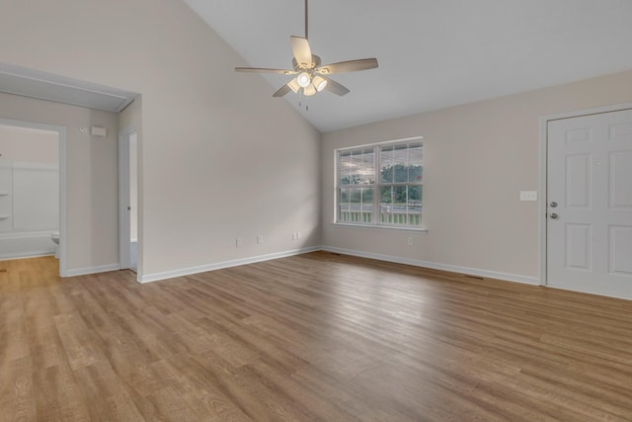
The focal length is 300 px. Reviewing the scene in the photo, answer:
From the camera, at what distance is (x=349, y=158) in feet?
20.6

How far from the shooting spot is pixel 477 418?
5.17 feet

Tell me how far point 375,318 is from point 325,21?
3.63 metres

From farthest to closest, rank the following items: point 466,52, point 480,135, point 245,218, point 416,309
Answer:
1. point 245,218
2. point 480,135
3. point 466,52
4. point 416,309

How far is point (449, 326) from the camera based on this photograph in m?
2.70

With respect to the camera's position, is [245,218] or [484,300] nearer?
[484,300]

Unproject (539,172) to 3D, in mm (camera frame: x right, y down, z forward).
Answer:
(2913, -502, 3918)

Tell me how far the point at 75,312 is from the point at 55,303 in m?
0.49

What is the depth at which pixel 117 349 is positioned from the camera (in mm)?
2318

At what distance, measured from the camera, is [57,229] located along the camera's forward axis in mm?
6375

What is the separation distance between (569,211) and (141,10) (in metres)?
6.03

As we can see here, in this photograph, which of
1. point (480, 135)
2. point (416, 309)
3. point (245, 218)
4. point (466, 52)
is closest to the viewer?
point (416, 309)

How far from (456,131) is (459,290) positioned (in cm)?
239

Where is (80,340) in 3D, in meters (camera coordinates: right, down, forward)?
(-1.93, 1.06, 2.46)

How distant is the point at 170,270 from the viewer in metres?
4.32

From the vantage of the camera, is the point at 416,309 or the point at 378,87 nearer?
the point at 416,309

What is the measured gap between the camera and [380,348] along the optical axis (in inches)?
91.4

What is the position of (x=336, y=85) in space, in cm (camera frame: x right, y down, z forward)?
(21, -130, 313)

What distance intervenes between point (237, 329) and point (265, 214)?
302 cm

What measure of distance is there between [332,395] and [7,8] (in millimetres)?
4744

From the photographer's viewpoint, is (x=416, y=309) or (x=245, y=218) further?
(x=245, y=218)

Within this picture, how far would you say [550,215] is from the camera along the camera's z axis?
387 cm

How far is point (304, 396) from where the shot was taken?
176 cm
